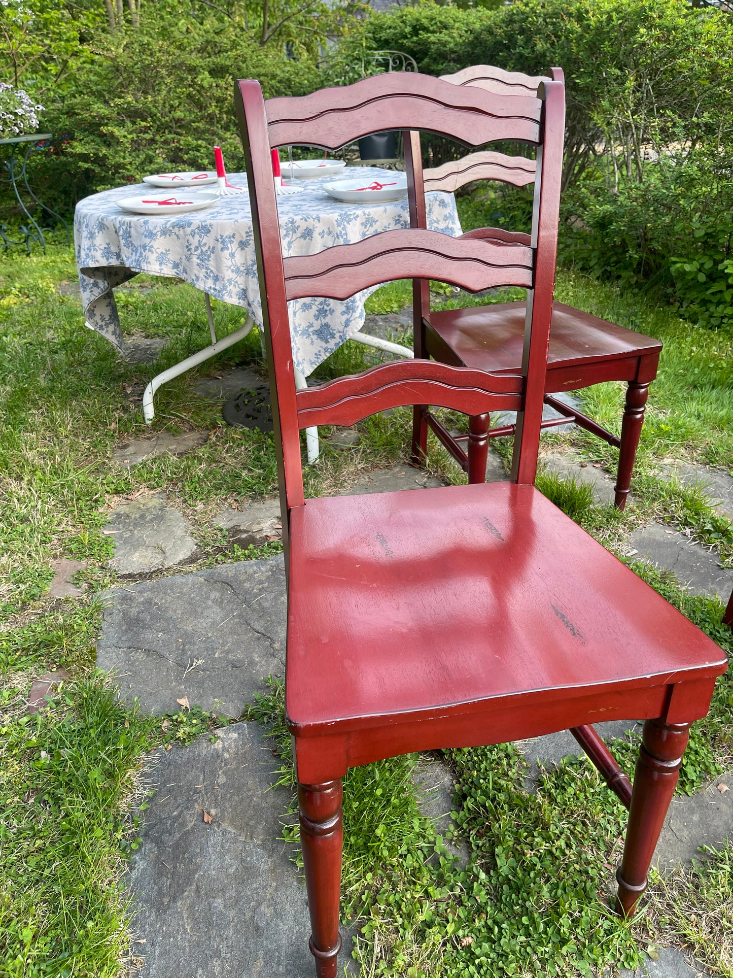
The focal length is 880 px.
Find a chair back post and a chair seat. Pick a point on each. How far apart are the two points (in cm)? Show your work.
Chair back post: at (270, 295), depth ≈ 118.5 cm
Chair seat: at (465, 607), depth ≈ 109.7 cm
Gap across the image ≈ 48.2 cm
Depth gap = 118.5 − 109.7 = 8.8 cm
Total distance = √(gap across the image² + depth gap²) = √(48.2² + 8.8²) = 49.0 cm
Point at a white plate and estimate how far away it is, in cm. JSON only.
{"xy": [168, 201], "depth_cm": 204.6}
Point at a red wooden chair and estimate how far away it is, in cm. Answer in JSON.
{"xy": [503, 323], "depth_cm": 196.2}
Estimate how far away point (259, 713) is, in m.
1.504
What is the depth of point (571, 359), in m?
1.733
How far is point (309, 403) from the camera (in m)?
1.243
